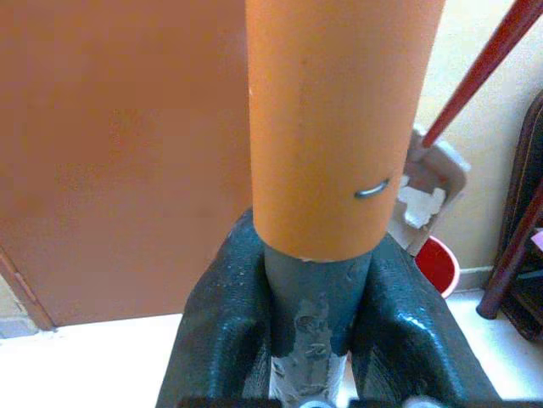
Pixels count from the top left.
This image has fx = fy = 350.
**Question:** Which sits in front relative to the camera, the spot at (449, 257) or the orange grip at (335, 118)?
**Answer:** the orange grip at (335, 118)

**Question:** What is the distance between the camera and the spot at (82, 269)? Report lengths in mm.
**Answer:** about 902 mm

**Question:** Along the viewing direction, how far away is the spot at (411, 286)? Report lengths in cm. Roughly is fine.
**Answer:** about 6 cm

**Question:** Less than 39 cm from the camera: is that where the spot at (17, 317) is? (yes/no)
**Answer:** no

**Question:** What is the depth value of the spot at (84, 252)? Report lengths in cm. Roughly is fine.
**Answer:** about 87 cm

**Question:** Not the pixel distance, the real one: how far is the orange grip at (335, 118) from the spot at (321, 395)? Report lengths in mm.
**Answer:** about 74 mm

